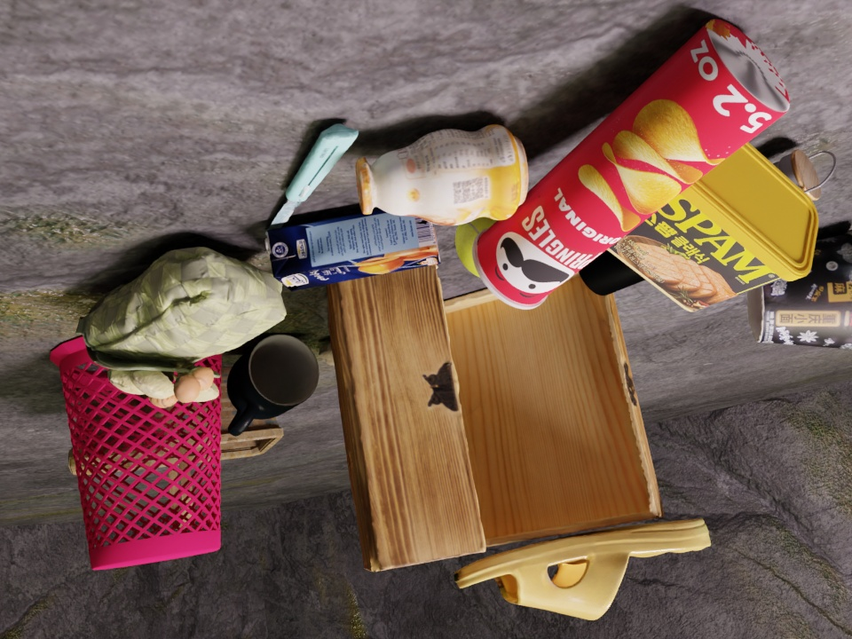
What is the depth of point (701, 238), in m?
0.570
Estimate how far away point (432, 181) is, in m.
0.501
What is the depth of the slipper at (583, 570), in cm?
78.7
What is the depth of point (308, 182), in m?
0.565
